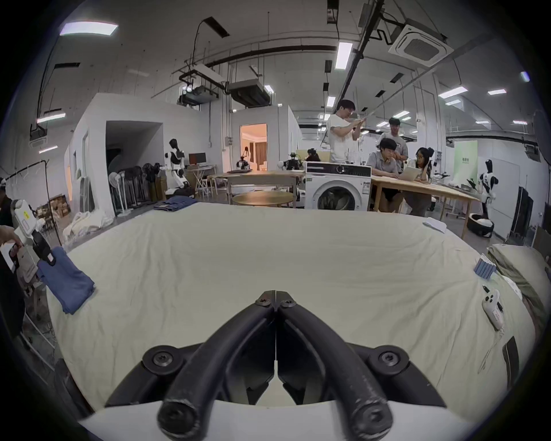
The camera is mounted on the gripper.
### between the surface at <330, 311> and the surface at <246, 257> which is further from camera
The surface at <246, 257> is further.

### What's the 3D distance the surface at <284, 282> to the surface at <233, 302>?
About 129 millimeters, straight-line.

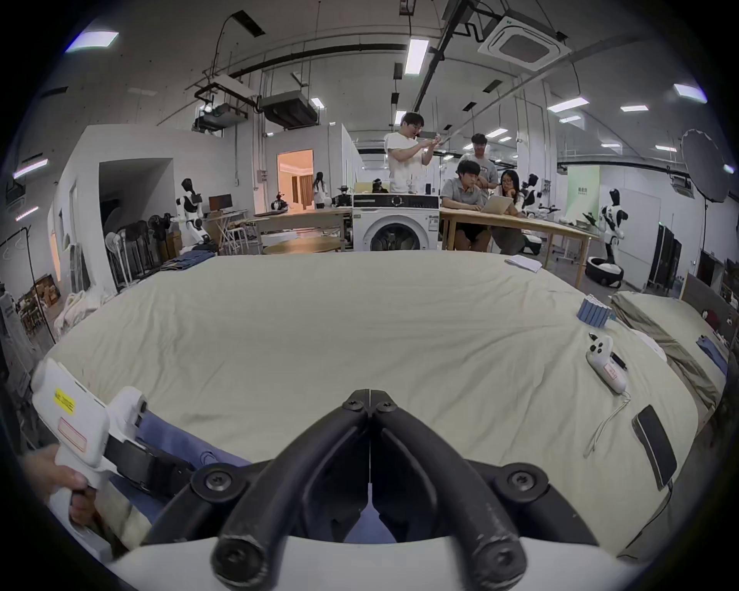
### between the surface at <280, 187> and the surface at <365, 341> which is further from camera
The surface at <280, 187> is further.

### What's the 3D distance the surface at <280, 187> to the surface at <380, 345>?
About 6732 millimeters, straight-line.

